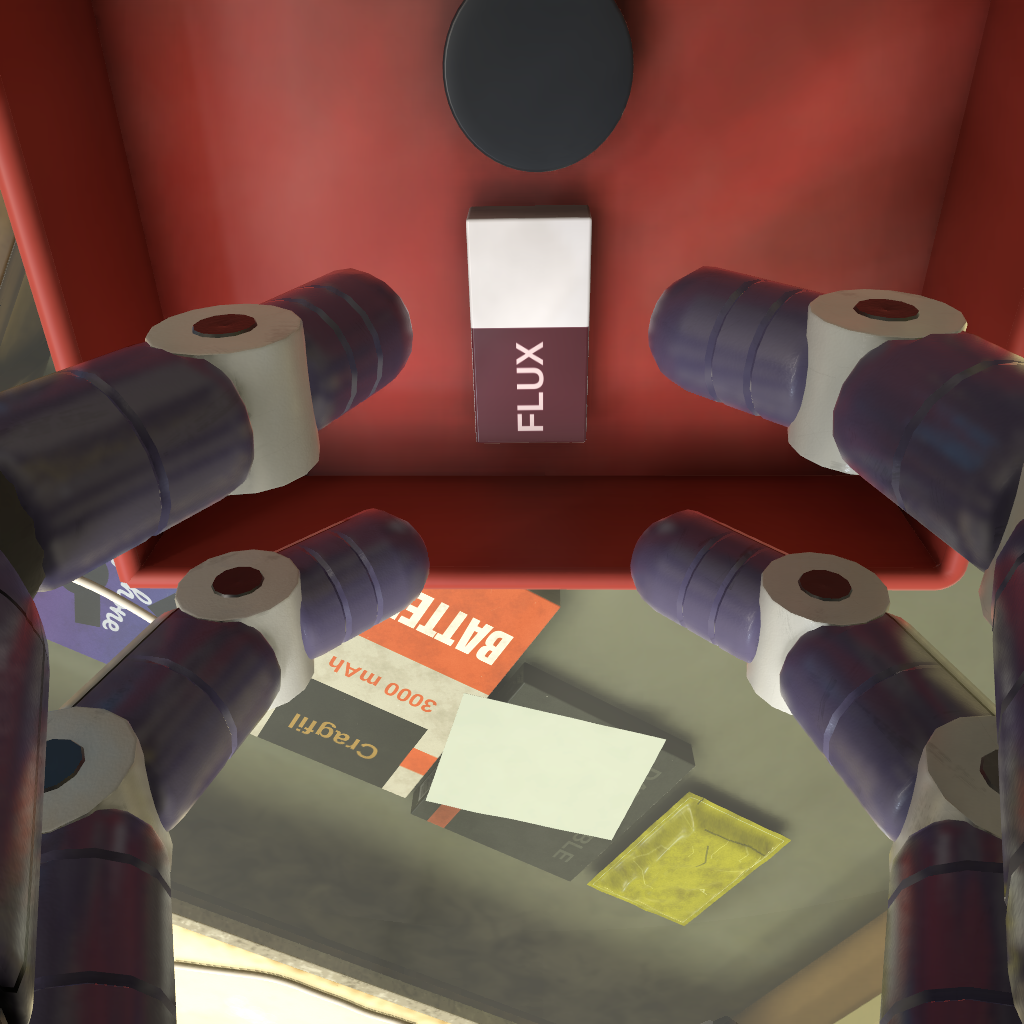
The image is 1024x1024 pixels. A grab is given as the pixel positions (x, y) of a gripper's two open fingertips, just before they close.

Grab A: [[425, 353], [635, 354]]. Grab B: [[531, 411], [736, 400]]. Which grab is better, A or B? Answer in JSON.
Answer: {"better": "A", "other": "finger_hits_object"}

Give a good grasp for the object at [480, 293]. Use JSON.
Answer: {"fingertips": [[438, 322], [621, 322]]}

